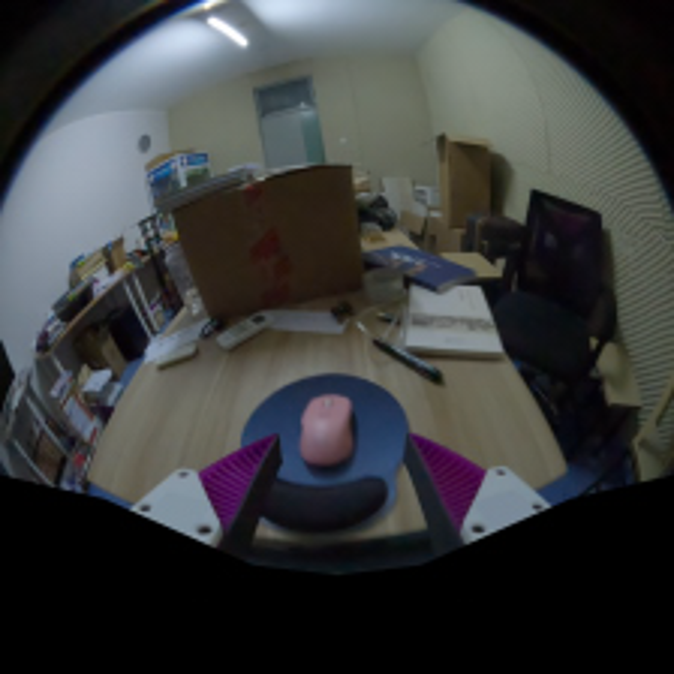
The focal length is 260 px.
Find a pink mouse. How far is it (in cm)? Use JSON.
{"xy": [326, 437], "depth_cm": 28.7}
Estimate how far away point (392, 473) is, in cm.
27.1
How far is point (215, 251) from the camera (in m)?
0.532
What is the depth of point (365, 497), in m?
0.236
